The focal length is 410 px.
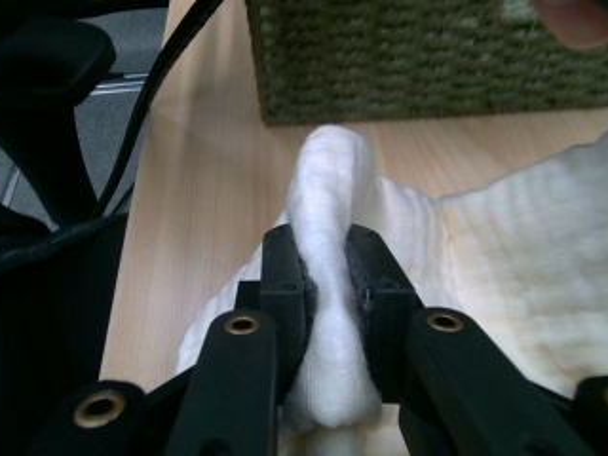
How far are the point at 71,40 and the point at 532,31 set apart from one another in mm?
335

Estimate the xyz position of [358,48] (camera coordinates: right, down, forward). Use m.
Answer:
(0.034, -0.113, 0.260)

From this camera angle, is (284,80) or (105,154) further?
(105,154)

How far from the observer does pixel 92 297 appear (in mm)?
302

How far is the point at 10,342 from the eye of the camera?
0.842 ft

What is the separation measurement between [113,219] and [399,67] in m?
0.26

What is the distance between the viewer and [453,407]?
55mm

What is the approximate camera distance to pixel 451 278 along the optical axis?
8.77 inches

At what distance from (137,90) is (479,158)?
4.233 feet

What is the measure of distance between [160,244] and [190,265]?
1.01 inches

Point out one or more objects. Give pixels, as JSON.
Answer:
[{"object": "towel", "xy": [333, 190]}]

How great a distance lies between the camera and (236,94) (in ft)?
1.06

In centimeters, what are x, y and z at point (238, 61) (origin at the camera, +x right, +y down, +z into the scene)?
(-5.6, -14.0, 34.6)

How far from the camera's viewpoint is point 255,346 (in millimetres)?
63

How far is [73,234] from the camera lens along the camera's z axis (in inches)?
12.81

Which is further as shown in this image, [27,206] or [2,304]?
[27,206]

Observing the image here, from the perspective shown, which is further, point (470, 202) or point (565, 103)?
point (565, 103)

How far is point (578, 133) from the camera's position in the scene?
29.5 centimetres
